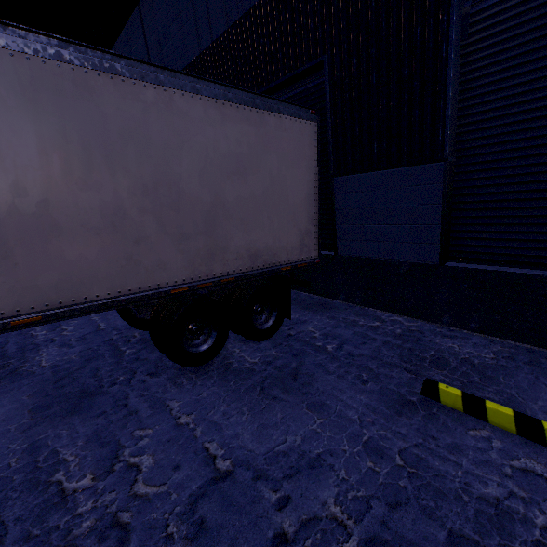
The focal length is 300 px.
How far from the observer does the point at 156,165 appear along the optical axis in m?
3.76

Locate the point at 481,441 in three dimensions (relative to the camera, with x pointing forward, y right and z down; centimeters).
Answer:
(287, 203, 164)

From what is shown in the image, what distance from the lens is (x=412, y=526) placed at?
2144mm

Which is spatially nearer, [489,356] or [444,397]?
[444,397]

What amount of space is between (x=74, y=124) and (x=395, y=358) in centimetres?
505

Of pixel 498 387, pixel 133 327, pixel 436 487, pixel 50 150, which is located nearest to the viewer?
pixel 436 487

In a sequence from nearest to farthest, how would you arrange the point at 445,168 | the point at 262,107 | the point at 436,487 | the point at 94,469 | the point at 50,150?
the point at 436,487, the point at 94,469, the point at 50,150, the point at 445,168, the point at 262,107

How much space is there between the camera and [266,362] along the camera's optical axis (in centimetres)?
461

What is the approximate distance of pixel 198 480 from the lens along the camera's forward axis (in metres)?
2.62

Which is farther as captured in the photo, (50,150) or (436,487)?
(50,150)

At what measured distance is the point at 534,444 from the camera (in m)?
2.80

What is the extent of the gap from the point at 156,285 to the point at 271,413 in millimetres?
2180

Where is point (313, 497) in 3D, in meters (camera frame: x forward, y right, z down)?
(2.41, 0.32, 1.84)

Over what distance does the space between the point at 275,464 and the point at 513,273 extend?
3.83 meters

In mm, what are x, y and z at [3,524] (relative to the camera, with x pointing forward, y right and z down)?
(2333, -2166, 2009)

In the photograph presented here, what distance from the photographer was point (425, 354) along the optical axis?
4.55 m

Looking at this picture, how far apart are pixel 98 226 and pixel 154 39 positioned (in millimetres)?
9066

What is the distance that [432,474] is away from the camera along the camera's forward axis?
2548mm

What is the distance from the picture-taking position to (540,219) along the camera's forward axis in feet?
12.4

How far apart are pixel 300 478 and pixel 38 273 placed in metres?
3.30

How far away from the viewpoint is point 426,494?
238 centimetres

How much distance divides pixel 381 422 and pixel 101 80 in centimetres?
480

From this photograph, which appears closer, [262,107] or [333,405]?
[333,405]
